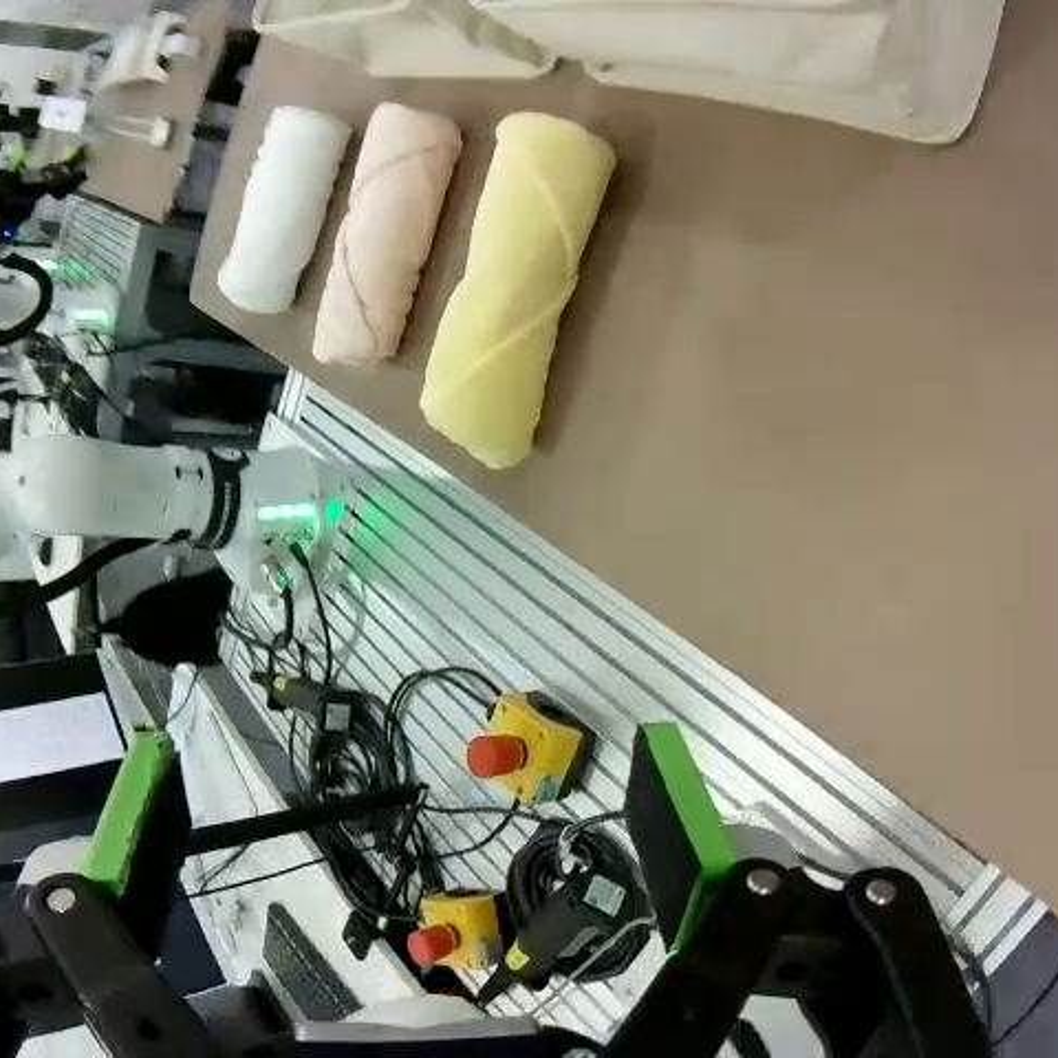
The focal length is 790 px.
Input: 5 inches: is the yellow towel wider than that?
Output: no
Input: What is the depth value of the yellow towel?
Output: 18.3 inches
